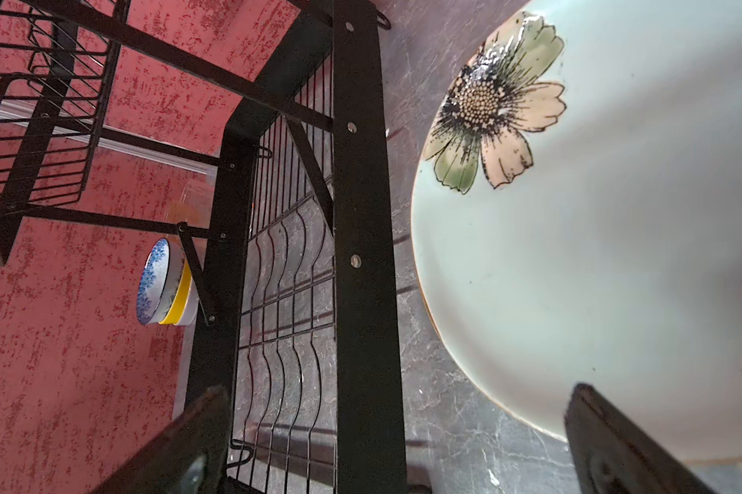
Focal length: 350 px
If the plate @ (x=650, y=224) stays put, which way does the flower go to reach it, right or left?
right

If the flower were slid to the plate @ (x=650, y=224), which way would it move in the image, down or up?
down

